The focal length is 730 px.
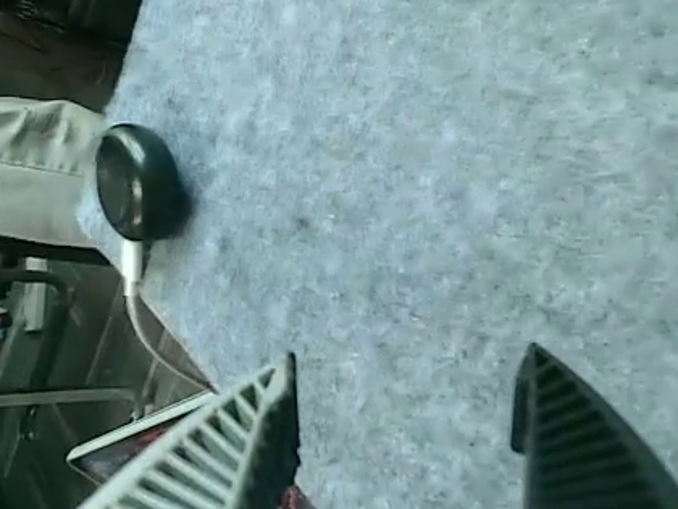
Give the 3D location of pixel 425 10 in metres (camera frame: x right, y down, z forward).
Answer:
(0.024, -0.067, 0.201)

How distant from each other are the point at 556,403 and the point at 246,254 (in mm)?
148

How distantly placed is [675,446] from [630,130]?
0.070 m

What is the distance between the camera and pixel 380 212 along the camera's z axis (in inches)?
8.11

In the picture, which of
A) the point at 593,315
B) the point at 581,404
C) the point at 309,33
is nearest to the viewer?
the point at 581,404

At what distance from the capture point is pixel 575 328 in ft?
0.548

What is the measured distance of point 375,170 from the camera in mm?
208

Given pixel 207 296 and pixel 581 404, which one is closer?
pixel 581 404

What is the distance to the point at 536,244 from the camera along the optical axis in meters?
0.175

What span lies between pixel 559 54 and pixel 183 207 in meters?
0.144

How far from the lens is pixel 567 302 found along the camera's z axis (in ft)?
0.553

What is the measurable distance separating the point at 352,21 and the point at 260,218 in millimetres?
67

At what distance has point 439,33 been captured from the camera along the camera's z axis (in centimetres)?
19.7

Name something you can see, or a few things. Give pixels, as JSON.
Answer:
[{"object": "black round knob", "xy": [136, 185]}]

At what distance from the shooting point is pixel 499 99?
0.185 m

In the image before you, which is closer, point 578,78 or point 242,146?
point 578,78

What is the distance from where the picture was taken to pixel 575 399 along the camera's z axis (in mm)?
109

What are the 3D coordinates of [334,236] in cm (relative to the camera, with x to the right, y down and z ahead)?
(-0.1, -0.5, 21.6)
